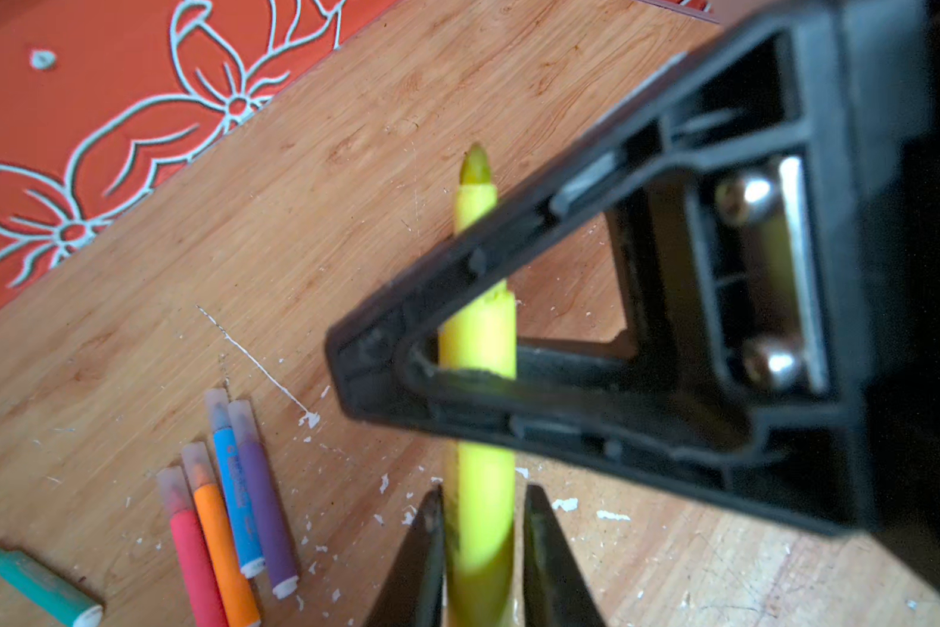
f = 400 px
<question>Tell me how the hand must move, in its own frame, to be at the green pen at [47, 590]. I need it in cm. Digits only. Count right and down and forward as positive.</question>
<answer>[-29.1, 21.2, 9.9]</answer>
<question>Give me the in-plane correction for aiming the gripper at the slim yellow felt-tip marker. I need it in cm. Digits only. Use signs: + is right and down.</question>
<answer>[0.2, -4.5]</answer>
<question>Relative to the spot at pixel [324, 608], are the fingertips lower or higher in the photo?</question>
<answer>higher</answer>
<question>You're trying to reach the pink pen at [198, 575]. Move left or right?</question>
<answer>left</answer>
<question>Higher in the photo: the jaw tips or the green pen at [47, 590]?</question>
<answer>the jaw tips</answer>
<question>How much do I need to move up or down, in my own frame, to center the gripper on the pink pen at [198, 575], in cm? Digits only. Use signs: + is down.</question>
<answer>19.0</answer>
